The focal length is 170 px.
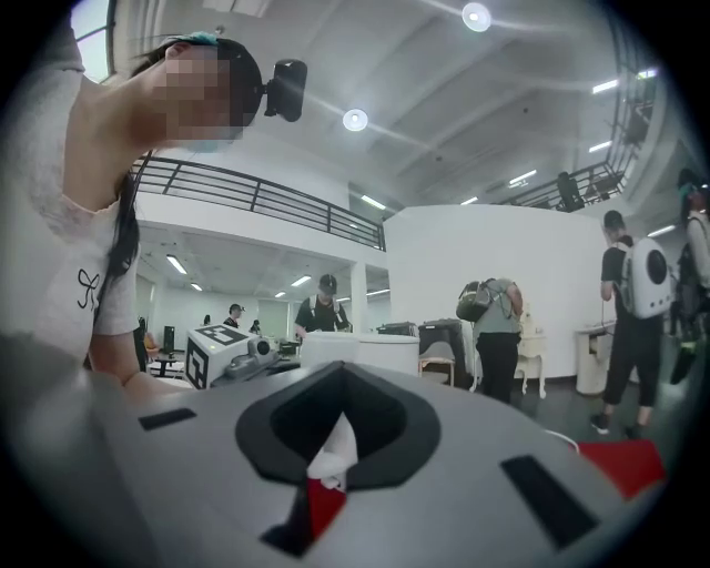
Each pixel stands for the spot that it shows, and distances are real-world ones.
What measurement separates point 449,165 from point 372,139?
7.330 ft

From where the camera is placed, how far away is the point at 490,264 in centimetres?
197.0

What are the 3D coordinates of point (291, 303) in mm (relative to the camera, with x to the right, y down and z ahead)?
(-2049, 669, 5391)

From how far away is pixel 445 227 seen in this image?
8.433ft

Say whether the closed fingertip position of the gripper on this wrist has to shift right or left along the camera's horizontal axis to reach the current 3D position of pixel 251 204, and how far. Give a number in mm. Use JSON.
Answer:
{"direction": "left", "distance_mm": 1669}

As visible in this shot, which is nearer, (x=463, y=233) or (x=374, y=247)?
(x=463, y=233)

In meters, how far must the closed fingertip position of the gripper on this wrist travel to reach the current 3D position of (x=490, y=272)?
2.706

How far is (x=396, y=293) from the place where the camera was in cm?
329.1

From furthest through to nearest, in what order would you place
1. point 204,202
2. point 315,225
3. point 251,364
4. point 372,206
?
1. point 372,206
2. point 315,225
3. point 204,202
4. point 251,364

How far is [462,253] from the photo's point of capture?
7.630 feet

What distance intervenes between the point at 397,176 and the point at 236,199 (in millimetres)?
3914

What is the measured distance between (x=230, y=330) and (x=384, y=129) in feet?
14.577

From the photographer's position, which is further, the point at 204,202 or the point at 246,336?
the point at 204,202

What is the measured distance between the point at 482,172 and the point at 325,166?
4.376 m

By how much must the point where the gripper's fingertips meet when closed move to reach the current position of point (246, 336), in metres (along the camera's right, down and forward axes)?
(-0.124, 0.013, 0.076)

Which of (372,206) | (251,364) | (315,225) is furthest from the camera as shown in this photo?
(372,206)

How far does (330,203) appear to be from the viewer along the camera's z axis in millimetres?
3269

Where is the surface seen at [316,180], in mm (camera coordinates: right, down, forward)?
(-778, -2242, 3267)

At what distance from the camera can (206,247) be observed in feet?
8.953

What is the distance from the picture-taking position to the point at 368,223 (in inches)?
145.24

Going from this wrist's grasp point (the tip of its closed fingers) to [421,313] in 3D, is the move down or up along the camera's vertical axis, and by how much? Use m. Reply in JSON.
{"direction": "down", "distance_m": 0.476}

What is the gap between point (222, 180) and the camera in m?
2.131

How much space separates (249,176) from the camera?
2.399 m

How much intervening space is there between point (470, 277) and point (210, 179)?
4.473 metres

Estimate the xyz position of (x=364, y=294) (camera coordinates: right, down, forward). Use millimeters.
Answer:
(225, 212, 3174)

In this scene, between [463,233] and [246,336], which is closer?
[246,336]

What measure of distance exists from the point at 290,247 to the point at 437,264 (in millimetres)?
2447
